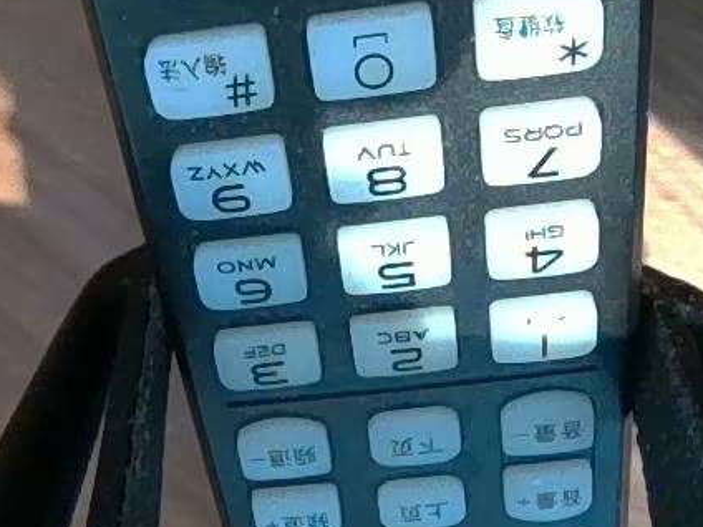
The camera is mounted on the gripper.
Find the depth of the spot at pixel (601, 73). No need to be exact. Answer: Roughly 11 centimeters from the viewpoint.
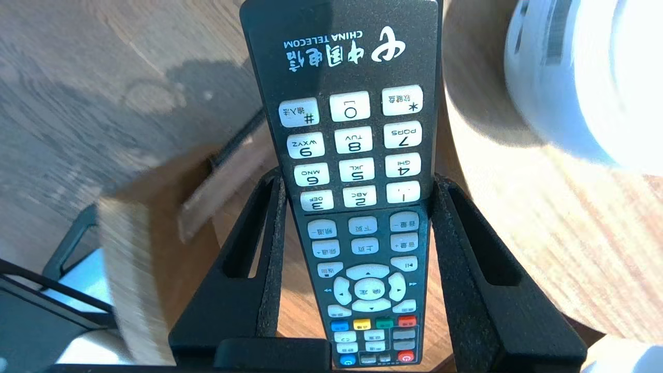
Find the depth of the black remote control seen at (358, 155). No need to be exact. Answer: Roughly 9 centimeters from the viewpoint.
